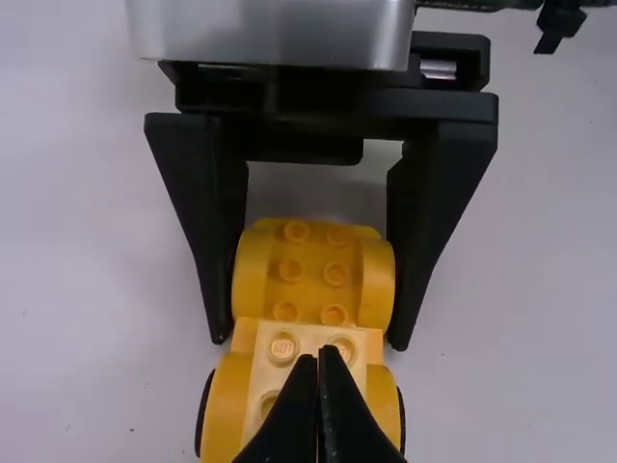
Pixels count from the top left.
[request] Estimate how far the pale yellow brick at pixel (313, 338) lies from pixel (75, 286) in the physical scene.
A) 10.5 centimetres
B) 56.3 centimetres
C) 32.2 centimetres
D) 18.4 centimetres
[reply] A
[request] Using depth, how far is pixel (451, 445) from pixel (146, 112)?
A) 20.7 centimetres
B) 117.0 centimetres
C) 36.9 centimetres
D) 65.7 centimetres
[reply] A
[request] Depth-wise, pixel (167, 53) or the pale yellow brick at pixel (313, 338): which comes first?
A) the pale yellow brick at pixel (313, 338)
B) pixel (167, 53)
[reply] B
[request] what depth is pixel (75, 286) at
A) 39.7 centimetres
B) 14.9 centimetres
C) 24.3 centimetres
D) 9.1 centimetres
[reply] B
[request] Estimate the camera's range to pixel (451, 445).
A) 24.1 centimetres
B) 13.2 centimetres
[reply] B
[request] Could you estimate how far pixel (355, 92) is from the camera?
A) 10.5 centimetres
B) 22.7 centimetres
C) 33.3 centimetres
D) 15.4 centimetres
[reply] A
